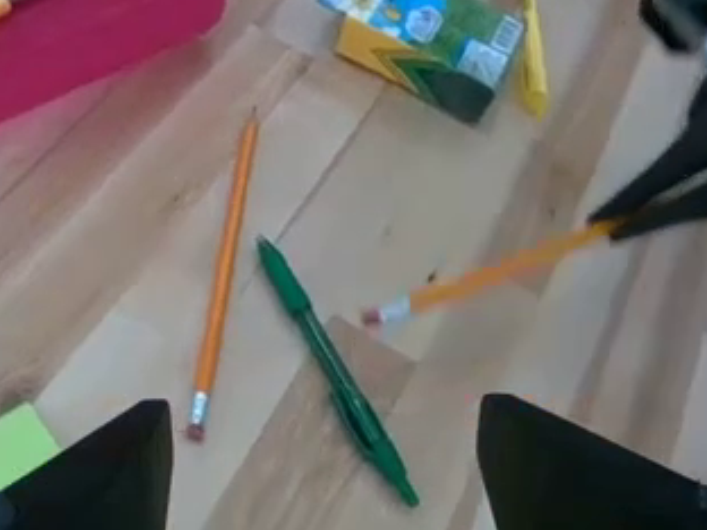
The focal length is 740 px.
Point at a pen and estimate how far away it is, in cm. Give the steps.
Pixel: (354, 411)
Endpoints: (256, 241), (408, 503)
Size in the image = √((408 − 256)² + (503 − 241)²) = 303 px
Actual size ≈ 14.3 cm
Depth = focal length × actual size / size in the image = 740 × 14.3 / 303 = 34.9 cm
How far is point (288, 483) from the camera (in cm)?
31.8
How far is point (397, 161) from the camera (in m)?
0.417
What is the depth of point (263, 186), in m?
0.390
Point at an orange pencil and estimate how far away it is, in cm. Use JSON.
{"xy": [209, 354], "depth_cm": 33.5}
